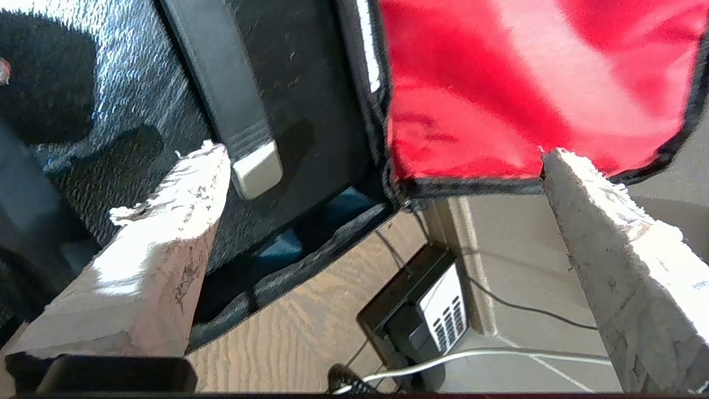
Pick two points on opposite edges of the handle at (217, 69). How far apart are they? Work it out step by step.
Real size ≈ 2.6 cm
Endpoints: (195, 78), (247, 57)
Apparent size = √((247 − 195)² + (78 − 57)²) = 56 px
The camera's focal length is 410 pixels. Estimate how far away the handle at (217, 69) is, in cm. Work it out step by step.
Depth = focal length × real size / apparent size = 410 × 2.6 / 56 = 19.0 cm
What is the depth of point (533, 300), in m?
0.55
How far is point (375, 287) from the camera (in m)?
0.59
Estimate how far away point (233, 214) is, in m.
0.23
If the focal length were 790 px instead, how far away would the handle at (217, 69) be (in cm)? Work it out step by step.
Depth = focal length × real size / apparent size = 790 × 2.6 / 56 = 36.7 cm
